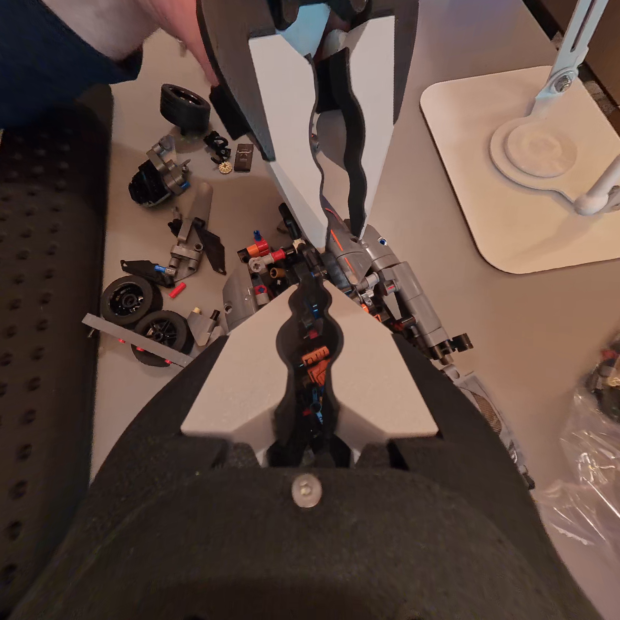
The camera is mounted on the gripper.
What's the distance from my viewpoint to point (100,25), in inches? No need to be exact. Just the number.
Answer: 6
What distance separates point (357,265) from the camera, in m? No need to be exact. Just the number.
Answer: 0.16
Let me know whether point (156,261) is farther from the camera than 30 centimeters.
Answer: No.
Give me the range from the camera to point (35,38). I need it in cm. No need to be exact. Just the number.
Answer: 17
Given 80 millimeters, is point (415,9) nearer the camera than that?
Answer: No.
